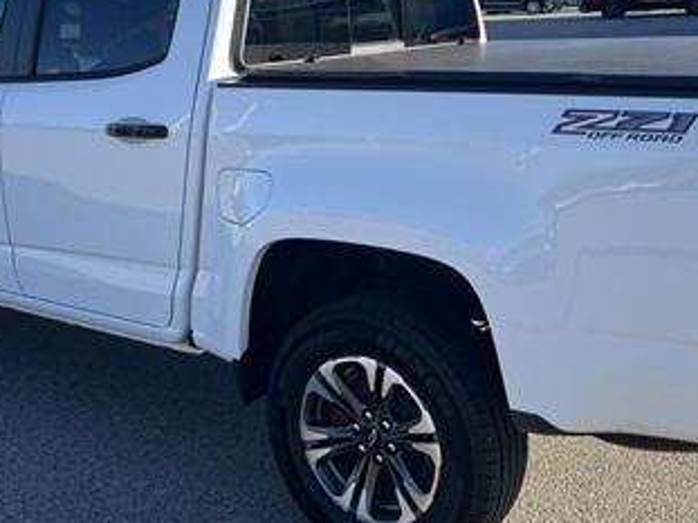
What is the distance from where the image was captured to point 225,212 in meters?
3.34

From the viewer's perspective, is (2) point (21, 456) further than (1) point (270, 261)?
Yes

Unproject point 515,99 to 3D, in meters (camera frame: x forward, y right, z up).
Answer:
(2.70, 0.43, 0.42)

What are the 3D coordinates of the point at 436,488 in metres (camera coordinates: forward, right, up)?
(3.12, 0.26, -0.66)

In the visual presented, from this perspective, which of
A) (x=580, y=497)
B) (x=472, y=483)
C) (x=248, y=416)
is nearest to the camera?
(x=472, y=483)

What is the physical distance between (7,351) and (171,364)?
87cm

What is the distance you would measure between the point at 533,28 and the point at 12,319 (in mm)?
29178

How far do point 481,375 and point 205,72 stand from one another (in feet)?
4.34

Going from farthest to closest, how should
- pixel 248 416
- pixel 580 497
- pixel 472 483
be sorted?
pixel 248 416 > pixel 580 497 > pixel 472 483

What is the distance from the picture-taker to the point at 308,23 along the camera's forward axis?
3.84 metres

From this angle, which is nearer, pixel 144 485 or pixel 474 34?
pixel 144 485

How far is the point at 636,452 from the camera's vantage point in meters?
4.02

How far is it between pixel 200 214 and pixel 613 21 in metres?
36.3

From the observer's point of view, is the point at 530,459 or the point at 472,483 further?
the point at 530,459

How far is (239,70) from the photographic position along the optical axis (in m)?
3.45

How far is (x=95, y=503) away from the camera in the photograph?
12.2 ft

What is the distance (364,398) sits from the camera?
3.24 metres

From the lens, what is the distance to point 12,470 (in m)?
3.97

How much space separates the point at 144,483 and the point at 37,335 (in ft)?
5.90

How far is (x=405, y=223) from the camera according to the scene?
2.91m

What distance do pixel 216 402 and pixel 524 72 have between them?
2.32 metres

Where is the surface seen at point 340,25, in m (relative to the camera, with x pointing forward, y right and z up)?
(4.03, -0.03, 0.91)

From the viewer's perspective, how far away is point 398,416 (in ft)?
10.4
